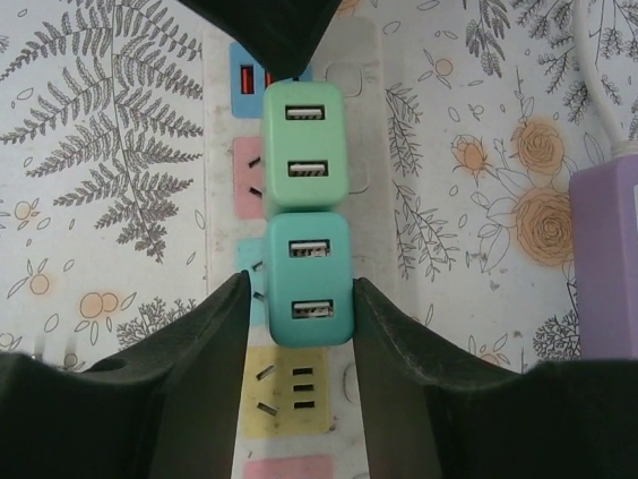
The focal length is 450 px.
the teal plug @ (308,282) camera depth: 0.132 meters
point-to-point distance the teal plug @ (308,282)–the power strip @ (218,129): 0.083 meters
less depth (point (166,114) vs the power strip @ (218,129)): The power strip @ (218,129)
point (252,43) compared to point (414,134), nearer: Point (252,43)
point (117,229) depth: 0.198 meters
